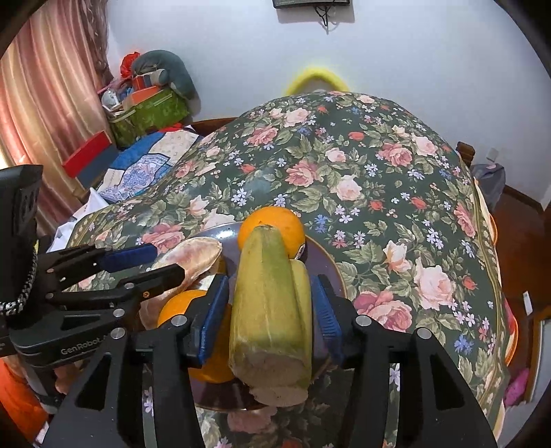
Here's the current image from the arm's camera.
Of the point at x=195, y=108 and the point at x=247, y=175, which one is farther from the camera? point at x=195, y=108
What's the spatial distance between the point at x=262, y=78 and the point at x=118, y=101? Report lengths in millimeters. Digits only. 1152
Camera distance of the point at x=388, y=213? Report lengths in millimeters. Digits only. 228
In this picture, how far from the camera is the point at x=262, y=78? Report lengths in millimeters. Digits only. 1092
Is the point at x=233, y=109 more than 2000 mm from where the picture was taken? nope
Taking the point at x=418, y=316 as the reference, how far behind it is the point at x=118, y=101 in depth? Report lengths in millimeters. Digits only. 999
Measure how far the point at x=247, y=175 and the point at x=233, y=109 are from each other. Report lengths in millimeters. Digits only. 1299
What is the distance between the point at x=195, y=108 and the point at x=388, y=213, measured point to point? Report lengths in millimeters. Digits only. 1669
